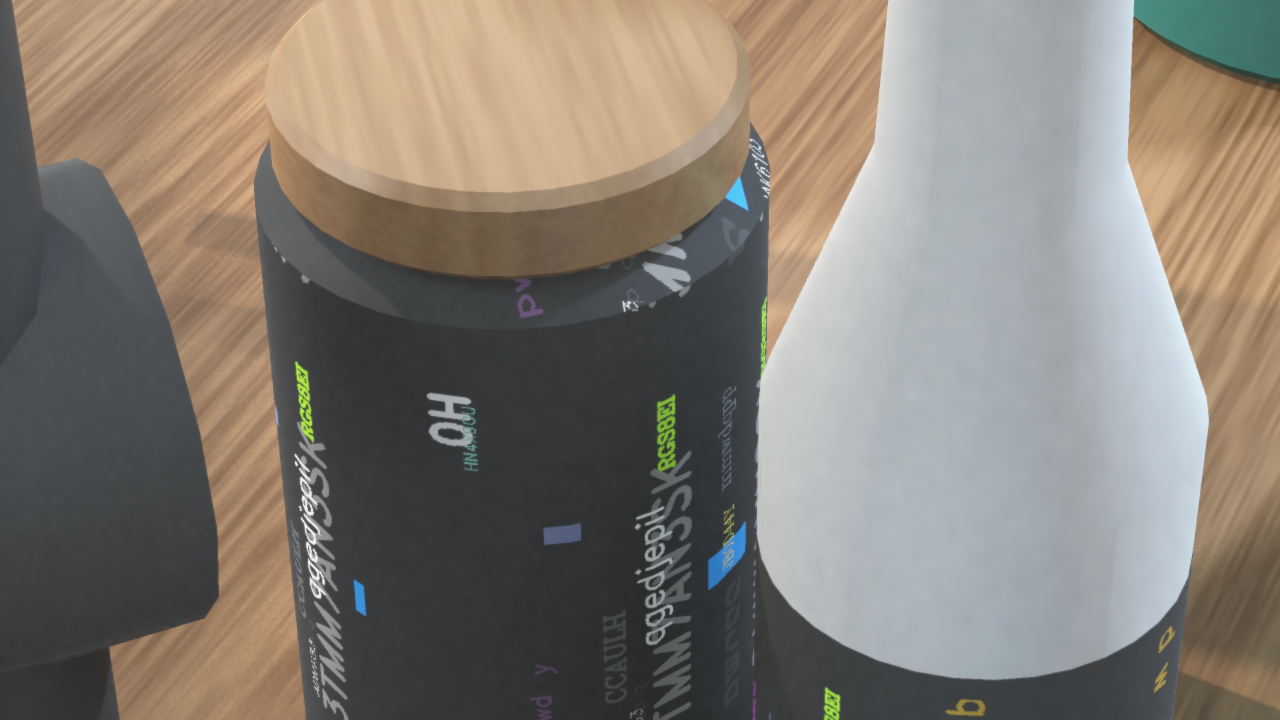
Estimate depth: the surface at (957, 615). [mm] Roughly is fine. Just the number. 418
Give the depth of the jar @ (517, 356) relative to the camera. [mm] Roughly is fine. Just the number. 462
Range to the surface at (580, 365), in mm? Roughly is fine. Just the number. 465
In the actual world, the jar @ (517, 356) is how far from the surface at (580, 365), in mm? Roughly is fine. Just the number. 9
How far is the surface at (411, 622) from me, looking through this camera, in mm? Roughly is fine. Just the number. 498
